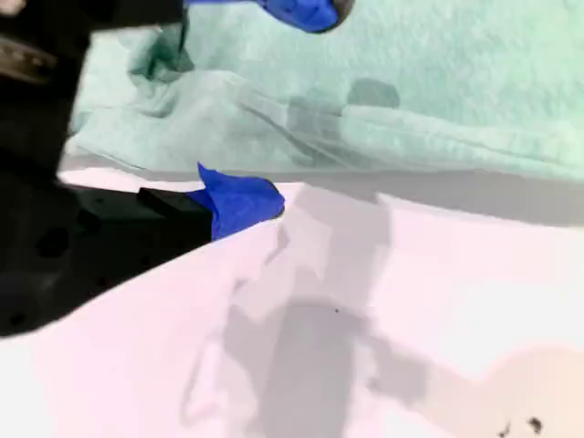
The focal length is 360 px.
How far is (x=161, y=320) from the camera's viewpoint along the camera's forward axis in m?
0.175

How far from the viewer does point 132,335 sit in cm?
18.1

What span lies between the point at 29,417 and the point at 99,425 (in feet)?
0.183

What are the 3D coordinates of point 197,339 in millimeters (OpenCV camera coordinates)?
(-45, 54, 166)

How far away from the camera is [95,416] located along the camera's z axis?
0.182 meters

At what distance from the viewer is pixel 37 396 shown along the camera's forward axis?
20.2 centimetres

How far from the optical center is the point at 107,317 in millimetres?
189

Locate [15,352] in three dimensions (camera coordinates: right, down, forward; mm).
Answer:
(-169, 78, 216)

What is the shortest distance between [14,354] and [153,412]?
11.5 cm

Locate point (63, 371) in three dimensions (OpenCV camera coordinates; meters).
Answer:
(-0.128, 0.082, 0.196)

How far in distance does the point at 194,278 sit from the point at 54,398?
0.113 m

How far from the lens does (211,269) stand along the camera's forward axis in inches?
6.63

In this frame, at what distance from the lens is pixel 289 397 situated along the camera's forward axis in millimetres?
144

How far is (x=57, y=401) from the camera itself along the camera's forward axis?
0.195 meters

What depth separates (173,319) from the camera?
17.2 cm
